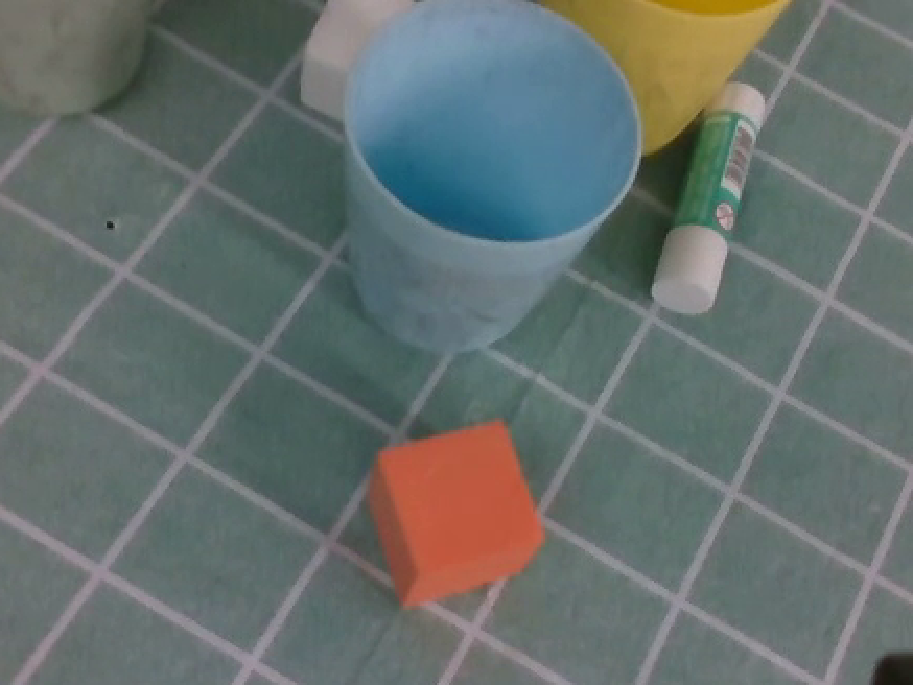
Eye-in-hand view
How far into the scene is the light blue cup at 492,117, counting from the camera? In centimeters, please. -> Approximately 37.4 centimeters.
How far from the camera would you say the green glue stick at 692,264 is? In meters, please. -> Approximately 0.403 meters.
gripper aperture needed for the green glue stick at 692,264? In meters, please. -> Approximately 0.019 meters.
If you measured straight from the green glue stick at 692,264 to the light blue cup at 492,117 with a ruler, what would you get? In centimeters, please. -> Approximately 8.2 centimeters.
